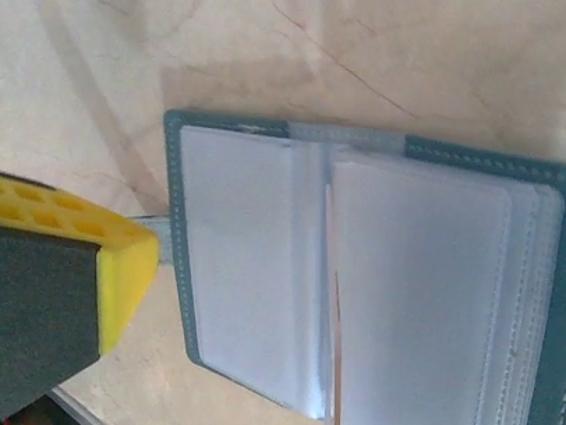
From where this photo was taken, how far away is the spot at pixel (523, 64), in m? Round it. Roughly 0.12 m
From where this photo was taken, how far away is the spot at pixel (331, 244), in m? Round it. Roughly 0.16 m
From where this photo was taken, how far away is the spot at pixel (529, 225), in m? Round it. Roughly 0.12 m
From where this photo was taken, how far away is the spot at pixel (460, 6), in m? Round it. Roughly 0.13 m
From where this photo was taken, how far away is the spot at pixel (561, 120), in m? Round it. Roughly 0.12 m
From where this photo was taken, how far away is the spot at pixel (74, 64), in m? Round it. Roughly 0.24 m
